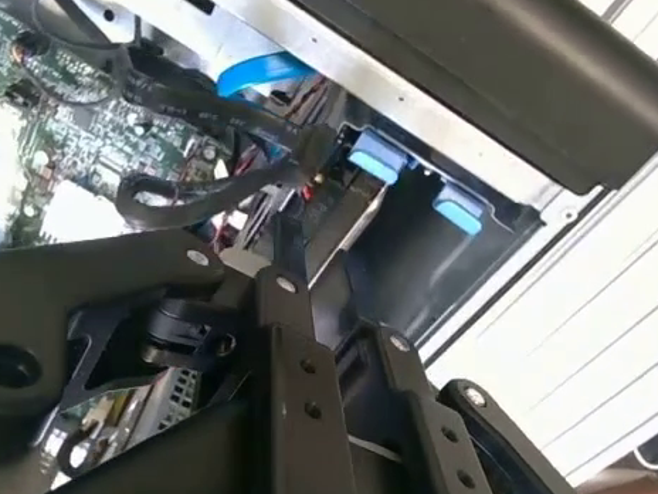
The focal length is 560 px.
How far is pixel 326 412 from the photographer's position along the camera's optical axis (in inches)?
3.13

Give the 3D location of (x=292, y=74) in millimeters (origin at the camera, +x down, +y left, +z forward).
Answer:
(-49, 11, 163)

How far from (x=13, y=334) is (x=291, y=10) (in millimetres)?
113

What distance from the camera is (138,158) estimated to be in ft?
1.08

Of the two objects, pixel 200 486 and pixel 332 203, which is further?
pixel 332 203

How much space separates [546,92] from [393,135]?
0.04m

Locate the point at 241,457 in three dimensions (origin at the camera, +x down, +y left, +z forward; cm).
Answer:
(2.9, 1.2, 7.3)

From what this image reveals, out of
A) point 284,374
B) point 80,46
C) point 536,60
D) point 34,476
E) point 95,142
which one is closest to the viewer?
point 34,476

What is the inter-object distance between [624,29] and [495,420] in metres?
0.28

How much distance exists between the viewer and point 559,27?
0.15 m

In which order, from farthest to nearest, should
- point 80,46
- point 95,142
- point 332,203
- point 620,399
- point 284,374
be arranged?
point 620,399 > point 95,142 > point 80,46 > point 332,203 > point 284,374

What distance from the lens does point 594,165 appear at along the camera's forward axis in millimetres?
163

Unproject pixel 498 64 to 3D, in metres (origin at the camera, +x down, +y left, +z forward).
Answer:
(-0.048, -0.044, 0.153)

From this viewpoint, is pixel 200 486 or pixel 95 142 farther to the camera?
pixel 95 142

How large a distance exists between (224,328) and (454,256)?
143 millimetres

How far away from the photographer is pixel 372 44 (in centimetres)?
15.1

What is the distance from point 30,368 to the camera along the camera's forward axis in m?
0.07

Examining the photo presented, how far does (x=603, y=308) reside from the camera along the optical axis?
1.282 feet

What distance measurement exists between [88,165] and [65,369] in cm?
29.6

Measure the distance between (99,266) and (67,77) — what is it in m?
0.27

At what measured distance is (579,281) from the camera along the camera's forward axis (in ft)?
1.26

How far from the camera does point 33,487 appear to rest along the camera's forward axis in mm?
61

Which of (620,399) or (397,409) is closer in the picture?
(397,409)
